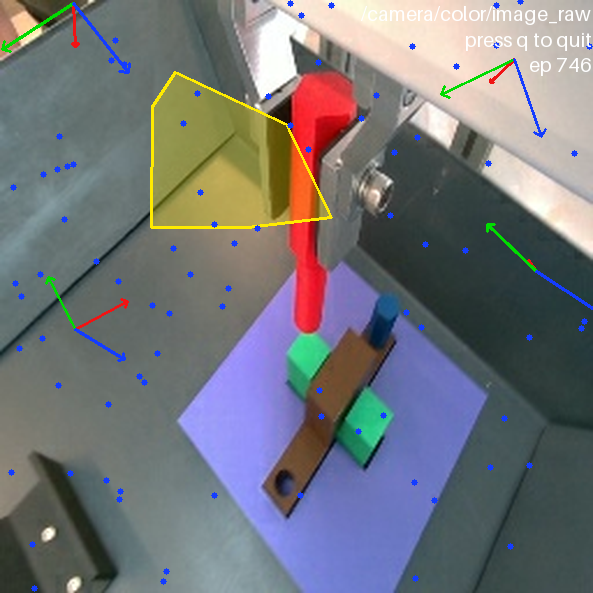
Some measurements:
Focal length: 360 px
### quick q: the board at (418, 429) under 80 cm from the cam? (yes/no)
Yes.

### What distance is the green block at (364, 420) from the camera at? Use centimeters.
Measured from the camera, the green block at (364, 420) is 31.5 cm away.

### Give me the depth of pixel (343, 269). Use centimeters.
As far as I can tell, pixel (343, 269) is 43.7 cm from the camera.

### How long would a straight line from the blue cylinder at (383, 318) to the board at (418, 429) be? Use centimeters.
Going straight from the blue cylinder at (383, 318) to the board at (418, 429) covers 9.8 cm.

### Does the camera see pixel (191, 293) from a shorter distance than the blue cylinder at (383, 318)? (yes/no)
No.

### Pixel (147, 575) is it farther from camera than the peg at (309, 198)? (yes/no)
Yes.

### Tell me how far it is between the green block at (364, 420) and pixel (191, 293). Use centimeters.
Straight-line distance, the green block at (364, 420) to pixel (191, 293): 27.8 cm.

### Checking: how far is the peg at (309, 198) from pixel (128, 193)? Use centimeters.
As the crow flies, the peg at (309, 198) to pixel (128, 193) is 45.9 cm.

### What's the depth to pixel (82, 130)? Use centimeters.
Pixel (82, 130) has a depth from the camera of 48.6 cm.

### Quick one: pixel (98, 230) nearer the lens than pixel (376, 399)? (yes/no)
No.

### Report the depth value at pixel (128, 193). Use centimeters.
Pixel (128, 193) has a depth from the camera of 51.8 cm.

